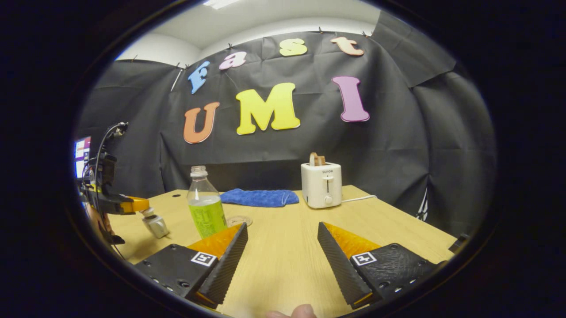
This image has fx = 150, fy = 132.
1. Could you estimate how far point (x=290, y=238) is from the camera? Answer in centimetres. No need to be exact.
29
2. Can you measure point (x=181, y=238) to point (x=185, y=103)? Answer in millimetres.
1072
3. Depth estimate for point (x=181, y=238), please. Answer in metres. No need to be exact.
0.24
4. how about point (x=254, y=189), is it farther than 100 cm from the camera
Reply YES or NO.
NO
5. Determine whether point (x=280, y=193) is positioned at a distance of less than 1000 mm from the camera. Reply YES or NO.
YES
